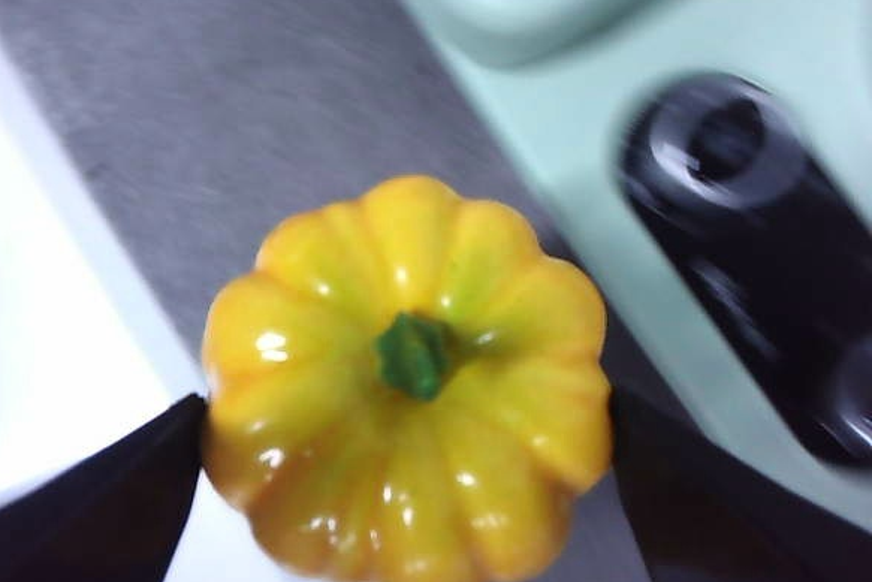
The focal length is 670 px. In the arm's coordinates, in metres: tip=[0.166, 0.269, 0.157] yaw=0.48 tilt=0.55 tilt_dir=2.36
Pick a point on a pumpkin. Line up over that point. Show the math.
Pumpkin: pixel (409, 382)
Going straight down, the gripper lands at: (410, 414)
Offset right in the picture: about 0.004 m
Offset up in the picture: about 0.007 m
Picture right, in the arm's axes = (cos(yaw), sin(yaw)) = (cos(0.48), sin(0.48)) = (0.887, 0.462)
Picture up, in the arm's axes = (-sin(yaw), cos(yaw)) = (-0.462, 0.887)
Move = offset right * picture right + offset up * picture up = 0.004 * (0.887, 0.462) + 0.007 * (-0.462, 0.887) = (0.000, 0.008) m
Target = tip + move = (0.166, 0.269) + (0.000, 0.008) = (0.166, 0.277) m
Length of the move = sqrt(0.000^2 + 0.008^2) = 0.008 m
Already lined up (within 0.02 m)? 0.008 < 0.02, so yes
